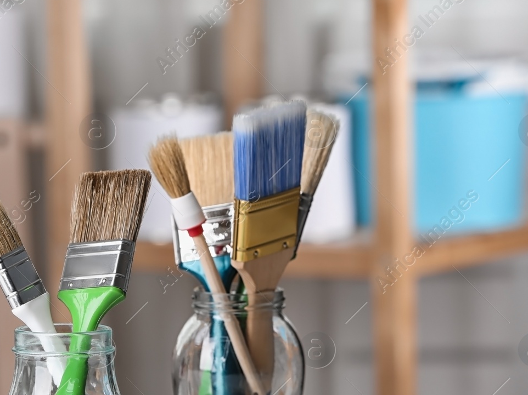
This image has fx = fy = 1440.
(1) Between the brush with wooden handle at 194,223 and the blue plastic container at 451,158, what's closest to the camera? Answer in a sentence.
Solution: Between the brush with wooden handle at 194,223 and the blue plastic container at 451,158, the one closer to the camera is the brush with wooden handle.
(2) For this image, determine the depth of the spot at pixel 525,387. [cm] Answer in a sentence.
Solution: Relative to the camera, the spot at pixel 525,387 sits at a depth of 203.4 centimeters.
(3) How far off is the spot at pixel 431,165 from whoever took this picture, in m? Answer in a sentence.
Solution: From where the picture was taken, the spot at pixel 431,165 is about 1.682 meters away.
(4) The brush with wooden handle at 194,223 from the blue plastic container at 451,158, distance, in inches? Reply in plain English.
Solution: Straight-line distance, the brush with wooden handle at 194,223 to the blue plastic container at 451,158: 29.1 inches.
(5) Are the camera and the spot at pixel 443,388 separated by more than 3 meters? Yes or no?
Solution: no
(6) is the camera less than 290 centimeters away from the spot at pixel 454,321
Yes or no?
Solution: yes
